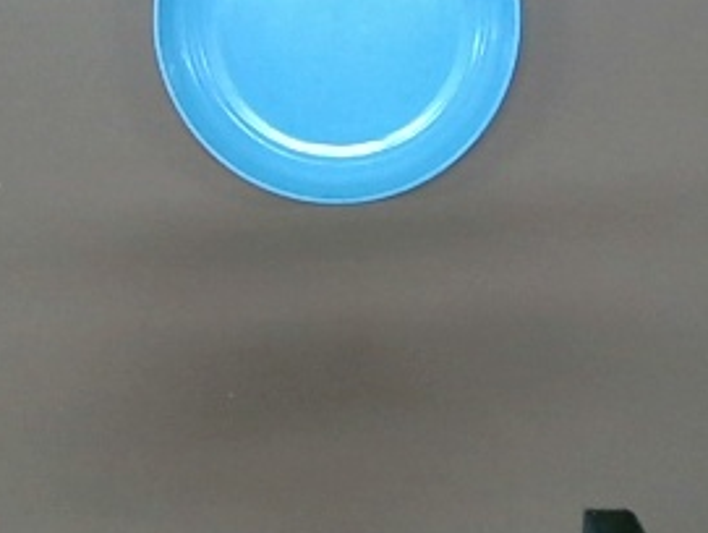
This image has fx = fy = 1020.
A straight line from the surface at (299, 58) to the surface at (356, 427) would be 223 mm long.
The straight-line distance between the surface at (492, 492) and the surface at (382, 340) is 117 mm.
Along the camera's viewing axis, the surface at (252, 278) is 599 mm out.
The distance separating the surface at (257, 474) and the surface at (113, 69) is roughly 258 mm.
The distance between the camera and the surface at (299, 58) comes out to 557 mm.
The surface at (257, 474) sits 632 mm from the camera.
